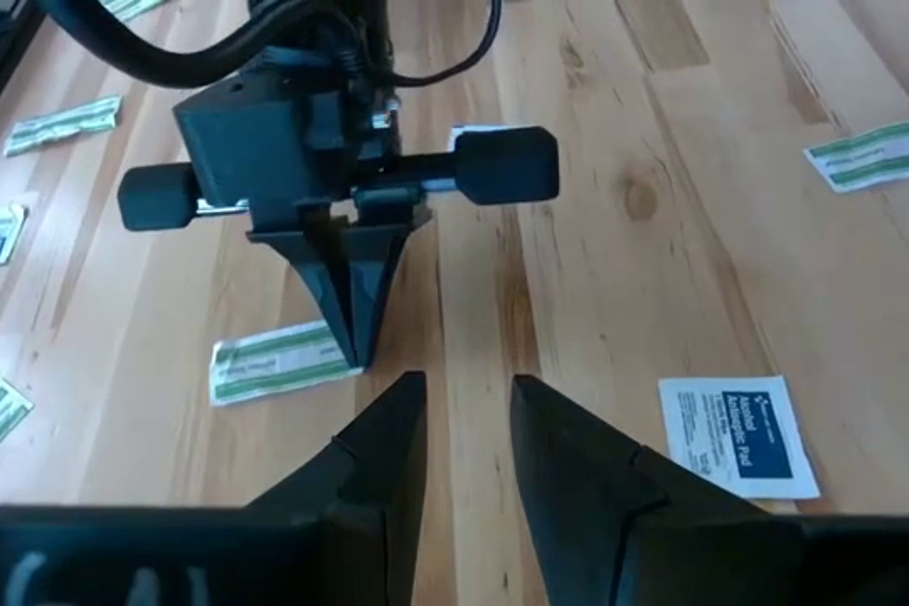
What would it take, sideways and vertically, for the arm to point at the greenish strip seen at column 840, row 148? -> Right: 21.3 cm, then up: 3.7 cm
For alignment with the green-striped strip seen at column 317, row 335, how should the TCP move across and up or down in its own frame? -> Left: 6.9 cm, then down: 5.5 cm
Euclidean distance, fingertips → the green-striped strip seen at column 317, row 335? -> Approx. 18.8 cm
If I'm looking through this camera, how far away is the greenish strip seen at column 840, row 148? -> Approx. 29.3 cm
